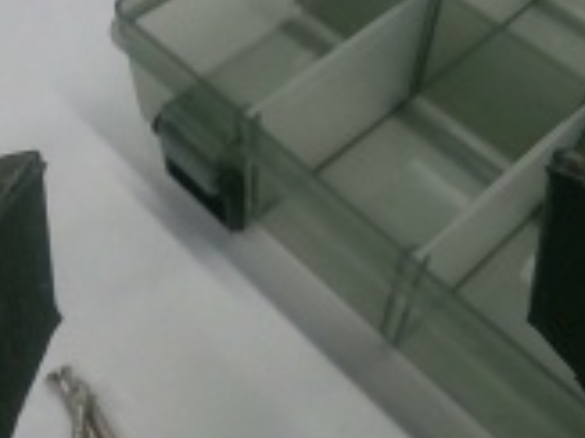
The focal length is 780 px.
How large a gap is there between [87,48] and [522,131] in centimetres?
12.9

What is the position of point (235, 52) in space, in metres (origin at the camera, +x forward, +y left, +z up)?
(0.235, 0.018, 0.050)

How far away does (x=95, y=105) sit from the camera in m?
0.224

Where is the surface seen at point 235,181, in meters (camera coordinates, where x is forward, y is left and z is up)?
(0.181, 0.014, 0.009)

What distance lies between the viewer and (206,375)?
18.1 cm

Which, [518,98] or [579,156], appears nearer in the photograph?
[579,156]

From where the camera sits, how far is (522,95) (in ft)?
0.647

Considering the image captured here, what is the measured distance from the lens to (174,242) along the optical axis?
0.657ft

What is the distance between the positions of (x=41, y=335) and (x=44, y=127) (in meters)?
0.133

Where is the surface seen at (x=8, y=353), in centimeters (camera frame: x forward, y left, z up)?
(8.5, 3.2, -1.5)

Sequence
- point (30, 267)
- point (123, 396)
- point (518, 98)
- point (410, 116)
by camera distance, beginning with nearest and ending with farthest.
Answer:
point (30, 267) < point (123, 396) < point (518, 98) < point (410, 116)

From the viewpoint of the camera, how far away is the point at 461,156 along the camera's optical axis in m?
0.218

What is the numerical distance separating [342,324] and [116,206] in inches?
2.65

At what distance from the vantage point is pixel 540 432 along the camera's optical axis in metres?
0.155

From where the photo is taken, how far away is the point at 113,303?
190mm

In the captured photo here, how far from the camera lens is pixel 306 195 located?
166 millimetres

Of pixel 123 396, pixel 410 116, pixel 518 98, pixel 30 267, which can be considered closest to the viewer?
pixel 30 267

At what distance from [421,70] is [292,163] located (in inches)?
2.83

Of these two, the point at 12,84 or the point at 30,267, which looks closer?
the point at 30,267

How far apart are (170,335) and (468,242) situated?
7.2cm

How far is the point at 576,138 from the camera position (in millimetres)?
181

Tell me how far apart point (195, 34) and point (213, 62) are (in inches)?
0.49
